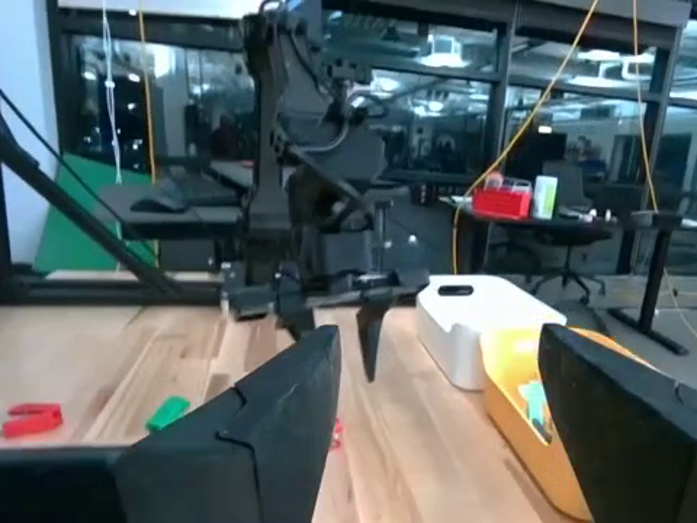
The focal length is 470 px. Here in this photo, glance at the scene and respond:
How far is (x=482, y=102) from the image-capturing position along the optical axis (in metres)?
3.689

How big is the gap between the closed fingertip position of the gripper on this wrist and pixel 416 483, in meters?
0.312

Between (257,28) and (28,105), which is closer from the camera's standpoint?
(257,28)

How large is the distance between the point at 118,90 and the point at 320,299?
3735 millimetres

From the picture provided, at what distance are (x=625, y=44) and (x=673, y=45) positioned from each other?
1.565 ft

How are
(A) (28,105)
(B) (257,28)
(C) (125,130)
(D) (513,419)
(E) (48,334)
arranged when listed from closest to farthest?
1. (D) (513,419)
2. (B) (257,28)
3. (E) (48,334)
4. (A) (28,105)
5. (C) (125,130)

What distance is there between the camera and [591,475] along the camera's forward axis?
78 millimetres

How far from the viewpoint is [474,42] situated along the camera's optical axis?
144.37 inches

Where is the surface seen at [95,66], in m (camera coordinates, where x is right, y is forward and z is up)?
(-1.771, 3.510, 1.378)

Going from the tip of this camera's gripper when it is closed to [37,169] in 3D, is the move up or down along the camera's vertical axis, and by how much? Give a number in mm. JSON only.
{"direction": "up", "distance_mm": 142}

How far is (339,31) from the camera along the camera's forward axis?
3.587 m

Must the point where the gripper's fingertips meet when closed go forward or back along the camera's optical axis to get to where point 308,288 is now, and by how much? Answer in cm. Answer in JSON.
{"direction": "forward", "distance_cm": 31.8}

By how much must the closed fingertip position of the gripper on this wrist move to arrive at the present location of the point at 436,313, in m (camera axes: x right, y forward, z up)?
(0.090, 0.485, -0.048)

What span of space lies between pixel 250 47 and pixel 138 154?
3374mm

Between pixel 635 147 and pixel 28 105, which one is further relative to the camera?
pixel 635 147

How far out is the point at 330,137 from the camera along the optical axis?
40.3cm

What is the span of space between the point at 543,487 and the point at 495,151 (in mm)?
3623

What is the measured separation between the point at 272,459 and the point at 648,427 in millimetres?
53

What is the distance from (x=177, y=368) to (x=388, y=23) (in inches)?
143.88

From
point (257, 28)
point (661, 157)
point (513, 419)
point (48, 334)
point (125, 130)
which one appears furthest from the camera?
point (661, 157)

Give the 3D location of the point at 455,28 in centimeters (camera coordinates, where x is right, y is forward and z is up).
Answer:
(85.1, 363.8, 185.6)

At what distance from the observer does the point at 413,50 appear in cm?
365.2

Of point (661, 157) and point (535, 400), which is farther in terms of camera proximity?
point (661, 157)

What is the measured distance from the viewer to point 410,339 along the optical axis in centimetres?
65.9

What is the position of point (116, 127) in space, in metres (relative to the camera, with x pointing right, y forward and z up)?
(-1.659, 3.589, 0.972)

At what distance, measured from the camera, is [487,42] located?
3674 mm

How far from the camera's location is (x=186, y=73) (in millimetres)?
3584
